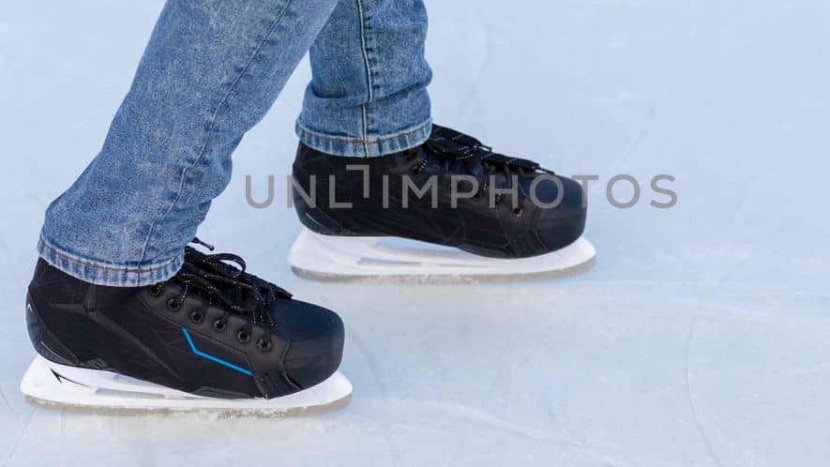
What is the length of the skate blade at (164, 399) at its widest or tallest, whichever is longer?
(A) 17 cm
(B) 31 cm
(B) 31 cm
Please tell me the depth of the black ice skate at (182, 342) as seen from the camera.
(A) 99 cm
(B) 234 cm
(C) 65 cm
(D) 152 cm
(B) 234 cm
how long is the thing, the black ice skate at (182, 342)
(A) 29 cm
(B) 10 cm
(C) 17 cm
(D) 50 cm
(A) 29 cm
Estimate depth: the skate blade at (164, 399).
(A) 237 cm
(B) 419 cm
(A) 237 cm
